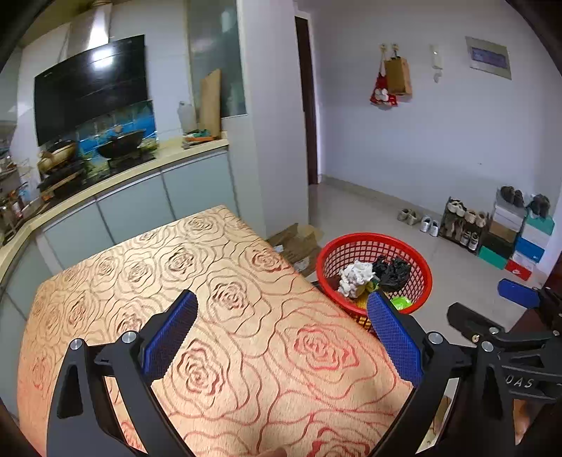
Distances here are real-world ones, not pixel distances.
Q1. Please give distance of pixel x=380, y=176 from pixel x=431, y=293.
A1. They're about 130.4 centimeters apart.

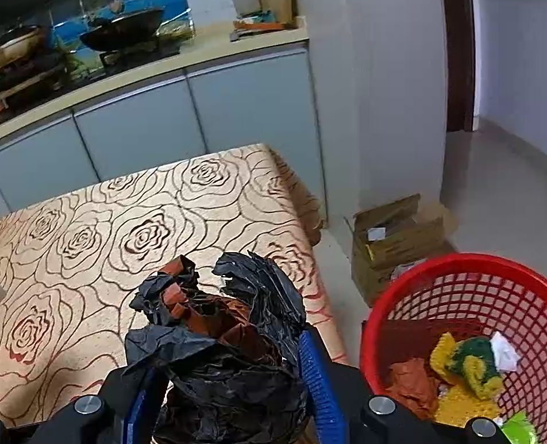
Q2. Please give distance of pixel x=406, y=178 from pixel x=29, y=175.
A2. They're about 120.4 centimeters apart.

